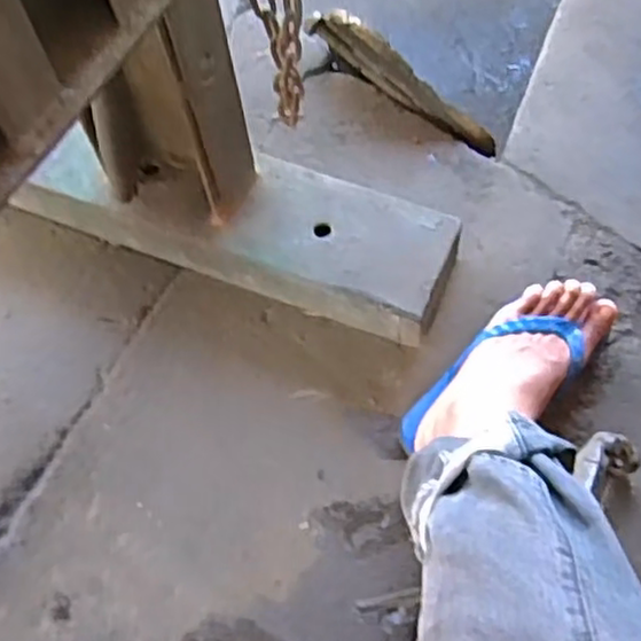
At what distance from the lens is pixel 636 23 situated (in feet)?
3.39

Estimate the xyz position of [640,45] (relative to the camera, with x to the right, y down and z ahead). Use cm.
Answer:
(43.9, -37.8, 101.0)

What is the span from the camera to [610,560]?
475 mm

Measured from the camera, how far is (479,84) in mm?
2122

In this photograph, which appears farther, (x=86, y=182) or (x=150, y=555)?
(x=86, y=182)

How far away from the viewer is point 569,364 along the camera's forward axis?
2.401ft

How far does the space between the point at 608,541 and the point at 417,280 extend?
34.5 centimetres

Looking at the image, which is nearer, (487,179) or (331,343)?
(331,343)

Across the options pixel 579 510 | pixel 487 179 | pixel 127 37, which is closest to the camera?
pixel 127 37

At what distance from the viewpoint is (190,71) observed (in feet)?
2.16

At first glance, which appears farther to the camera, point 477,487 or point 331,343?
point 331,343

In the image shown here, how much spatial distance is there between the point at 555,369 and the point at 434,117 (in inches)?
15.87

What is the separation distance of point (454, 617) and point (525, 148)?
0.66m

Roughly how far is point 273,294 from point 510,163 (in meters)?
0.33

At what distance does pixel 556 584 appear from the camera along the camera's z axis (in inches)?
15.57

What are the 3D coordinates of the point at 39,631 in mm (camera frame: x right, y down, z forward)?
(-226, 257, 715)

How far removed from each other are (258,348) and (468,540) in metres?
0.41

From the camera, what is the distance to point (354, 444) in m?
0.77

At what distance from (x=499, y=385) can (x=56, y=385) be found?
1.429 feet

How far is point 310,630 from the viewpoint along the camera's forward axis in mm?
698

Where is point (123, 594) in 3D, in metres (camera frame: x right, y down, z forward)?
(-0.162, 0.233, 0.721)

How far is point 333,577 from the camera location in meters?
0.72

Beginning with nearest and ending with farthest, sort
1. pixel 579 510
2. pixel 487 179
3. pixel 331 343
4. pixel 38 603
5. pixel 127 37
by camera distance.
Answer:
pixel 127 37 < pixel 579 510 < pixel 38 603 < pixel 331 343 < pixel 487 179
